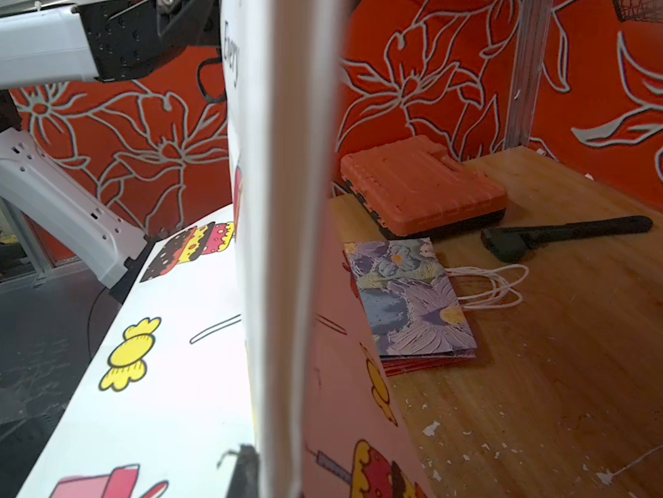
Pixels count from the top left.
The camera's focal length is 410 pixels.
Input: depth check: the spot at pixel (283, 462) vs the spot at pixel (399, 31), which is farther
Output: the spot at pixel (399, 31)
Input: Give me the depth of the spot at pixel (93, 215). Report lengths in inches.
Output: 16.8 in
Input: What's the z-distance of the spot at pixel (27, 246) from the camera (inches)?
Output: 26.6 in
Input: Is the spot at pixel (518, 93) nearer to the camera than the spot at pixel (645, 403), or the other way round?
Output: the spot at pixel (645, 403)
